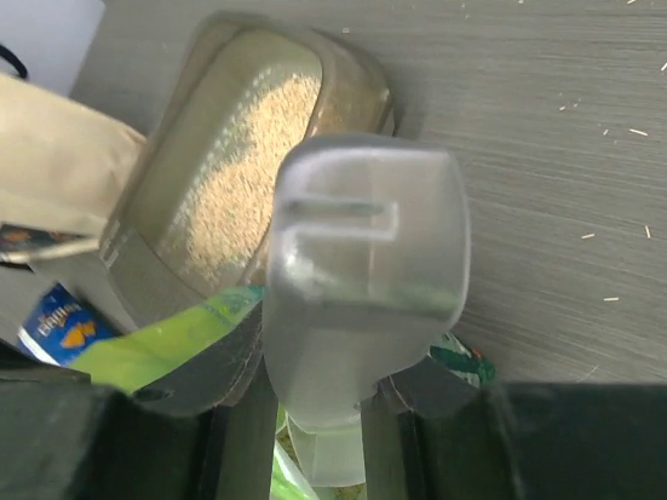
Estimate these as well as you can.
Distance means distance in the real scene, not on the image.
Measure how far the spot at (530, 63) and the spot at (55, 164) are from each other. About 20.2 inches, straight-line.
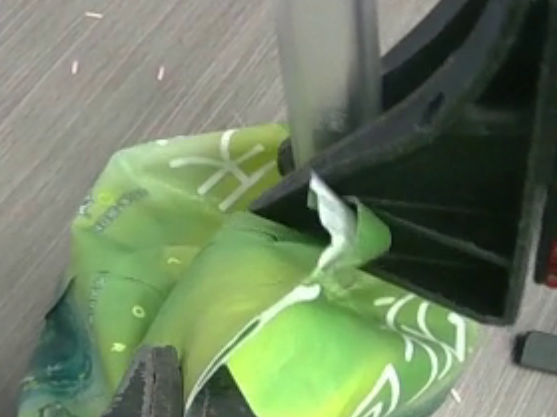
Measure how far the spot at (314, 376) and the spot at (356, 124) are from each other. About 2.7 inches, straight-line.
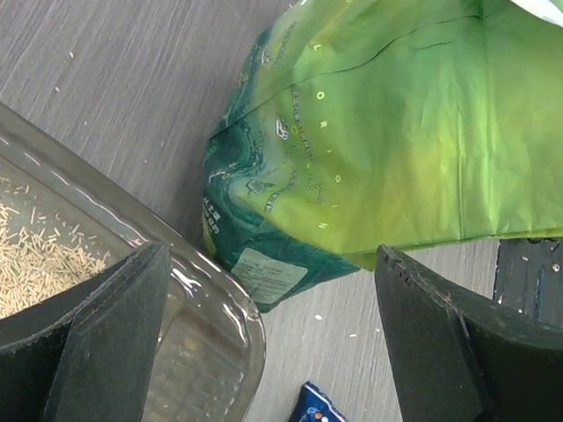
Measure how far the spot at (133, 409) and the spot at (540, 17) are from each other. About 6.5 inches, straight-line.
